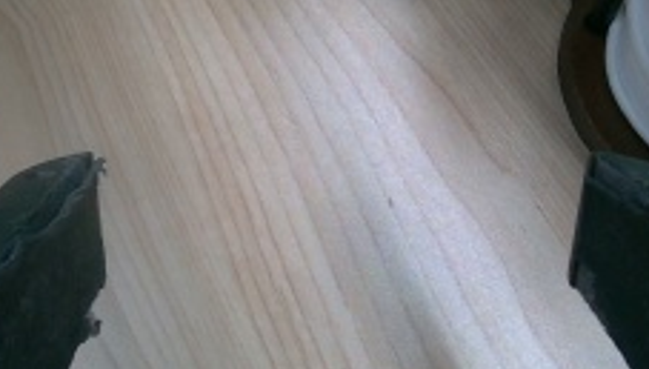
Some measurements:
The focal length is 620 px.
Of the point at x=50, y=276 and the point at x=410, y=336, the shallower in depth is the point at x=50, y=276.
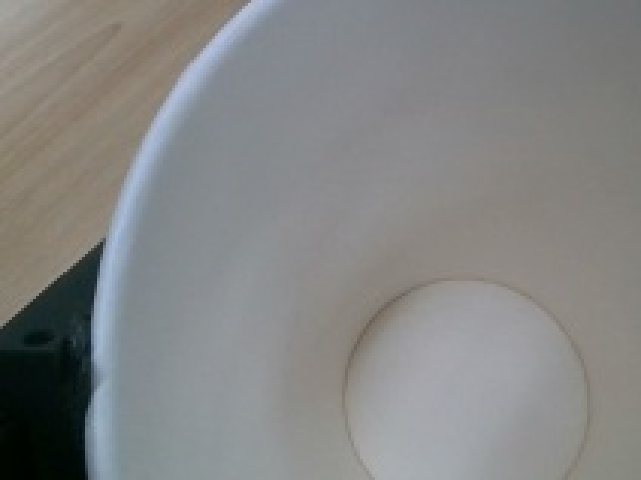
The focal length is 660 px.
Of the point at x=52, y=460 and the point at x=37, y=25, the shallower in depth is the point at x=52, y=460.
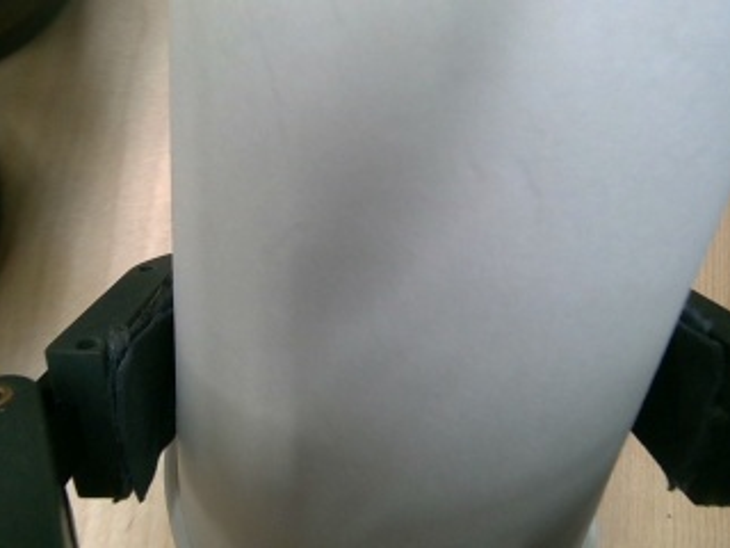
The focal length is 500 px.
Of the point at x=85, y=409 and the point at x=76, y=151, the shallower in depth is the point at x=85, y=409.
